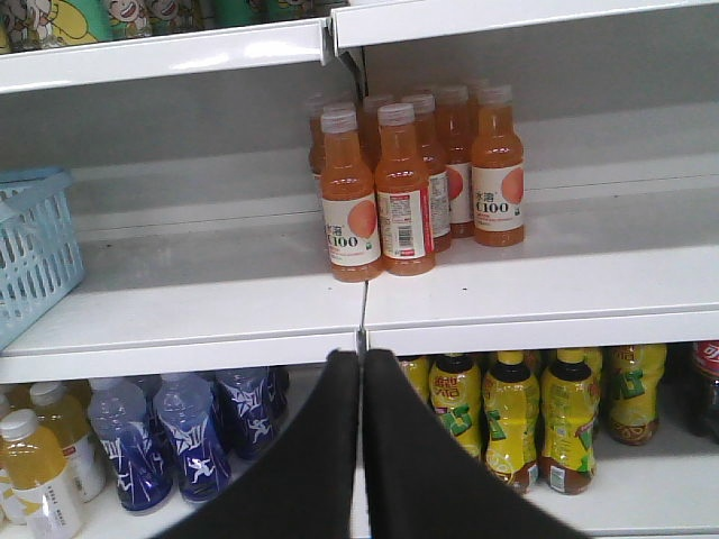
> Please report the distance between the lens and the spot at pixel column 431, row 274. (in millimeters) Answer in JSON.
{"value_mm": 664}
> Estimate the distance between the camera and the spot at pixel column 90, row 262. (in millimeters) Answer in JSON.
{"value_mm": 833}
> Is the spot at pixel column 435, row 378 out past 300 millimetres from the camera? Answer in JSON.
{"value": true}
